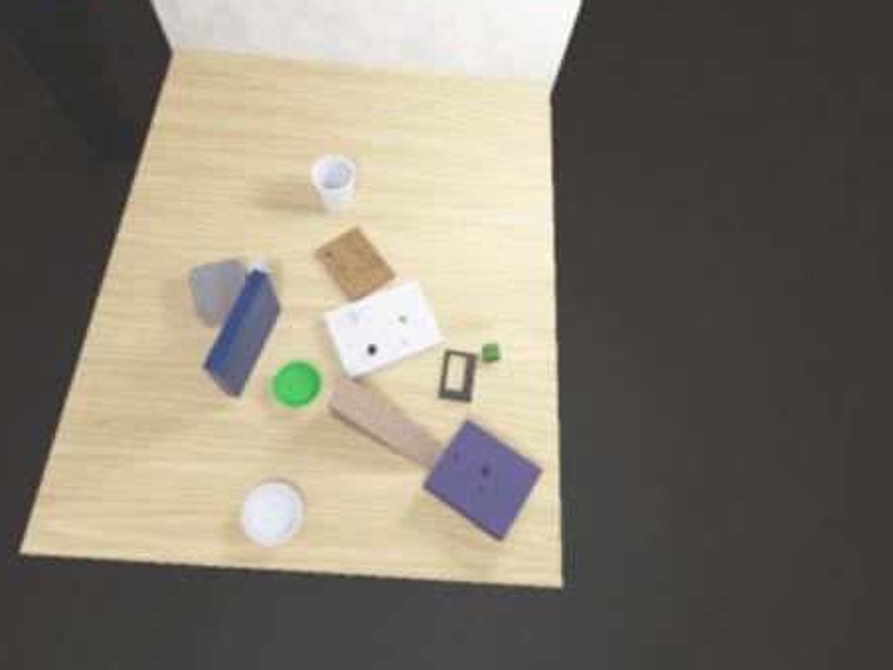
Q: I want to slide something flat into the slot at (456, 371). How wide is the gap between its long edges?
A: 0.030 metres.
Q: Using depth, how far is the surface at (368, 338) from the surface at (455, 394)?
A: 0.186 metres.
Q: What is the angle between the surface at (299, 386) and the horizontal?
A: 1°.
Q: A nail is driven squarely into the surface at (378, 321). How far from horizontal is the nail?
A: 90°.
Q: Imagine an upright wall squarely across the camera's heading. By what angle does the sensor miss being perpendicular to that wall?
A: 21°.
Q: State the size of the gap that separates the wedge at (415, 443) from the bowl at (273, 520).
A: 0.134 metres.
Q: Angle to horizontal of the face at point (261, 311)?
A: 90°.
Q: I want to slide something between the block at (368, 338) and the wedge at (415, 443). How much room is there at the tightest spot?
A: 0.019 metres.
